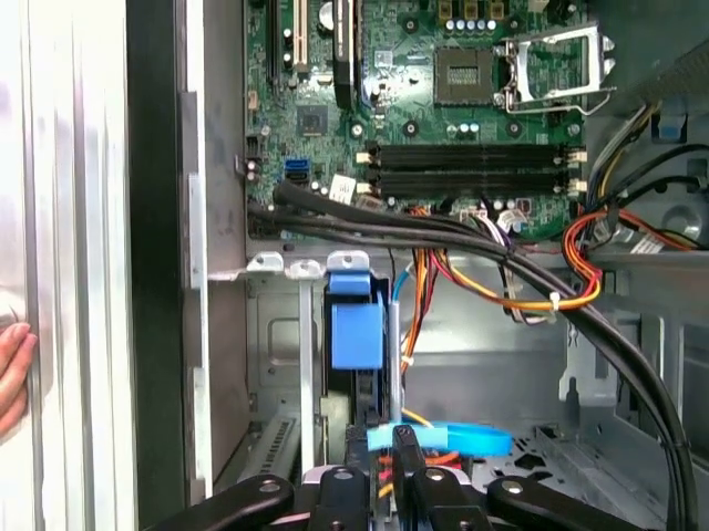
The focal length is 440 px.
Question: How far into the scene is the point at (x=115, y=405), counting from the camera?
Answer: 34.3 cm

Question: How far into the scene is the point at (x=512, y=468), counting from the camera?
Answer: 28.5 cm

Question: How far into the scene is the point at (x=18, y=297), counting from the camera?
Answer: 34.1 cm

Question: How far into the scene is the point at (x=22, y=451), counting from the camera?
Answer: 34.6 cm

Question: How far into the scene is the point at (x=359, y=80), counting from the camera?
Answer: 29.1 cm

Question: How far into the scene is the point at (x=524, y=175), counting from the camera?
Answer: 31.1 cm

